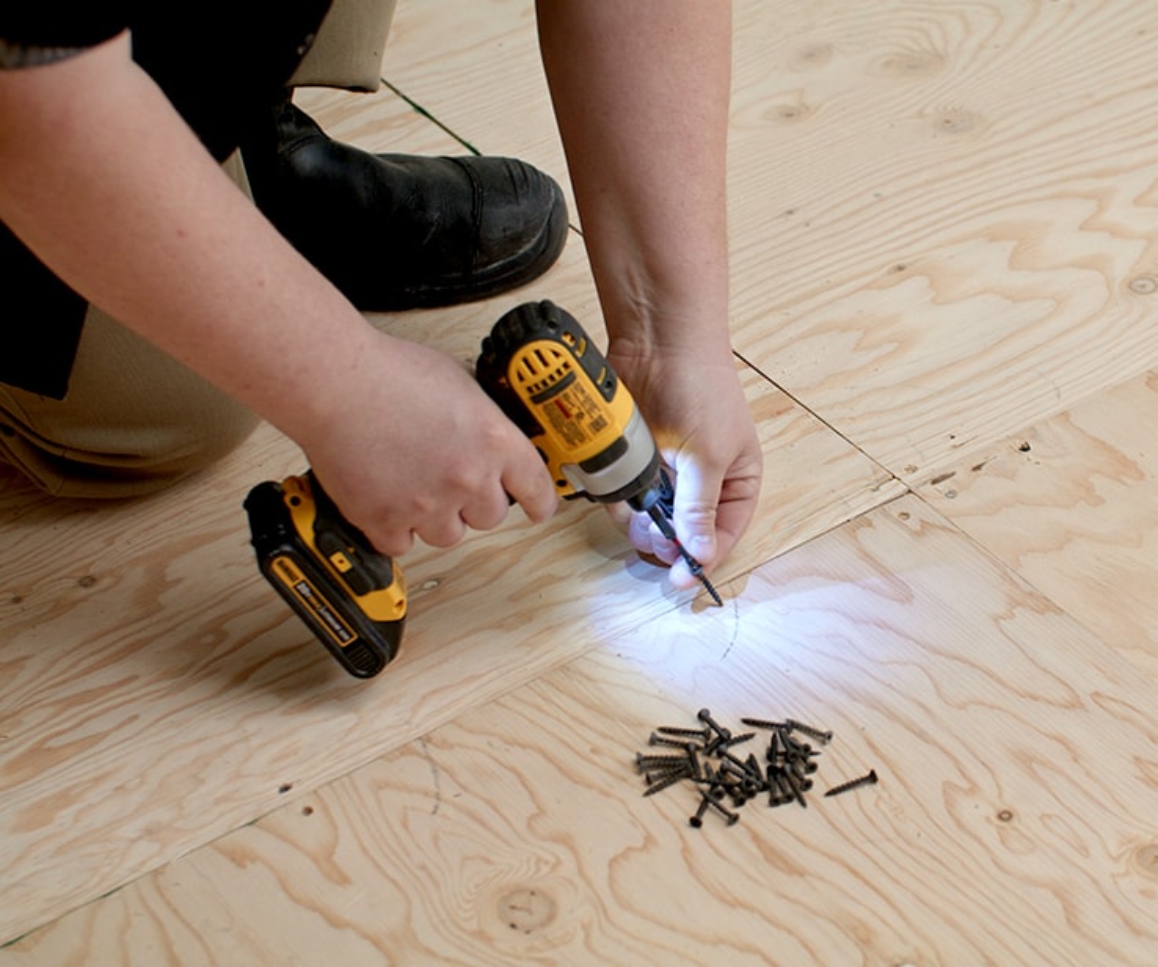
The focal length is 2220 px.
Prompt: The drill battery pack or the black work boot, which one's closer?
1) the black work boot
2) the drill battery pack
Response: 2) the drill battery pack

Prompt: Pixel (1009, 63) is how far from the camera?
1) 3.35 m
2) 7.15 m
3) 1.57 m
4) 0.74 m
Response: 3) 1.57 m

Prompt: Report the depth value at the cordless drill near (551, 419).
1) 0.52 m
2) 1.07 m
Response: 2) 1.07 m

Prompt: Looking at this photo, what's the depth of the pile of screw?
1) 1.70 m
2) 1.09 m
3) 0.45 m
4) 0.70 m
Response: 2) 1.09 m

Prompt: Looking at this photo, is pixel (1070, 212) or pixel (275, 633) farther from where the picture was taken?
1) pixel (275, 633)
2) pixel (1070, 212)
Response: 2) pixel (1070, 212)

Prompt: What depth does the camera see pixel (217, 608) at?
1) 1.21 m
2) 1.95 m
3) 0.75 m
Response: 1) 1.21 m

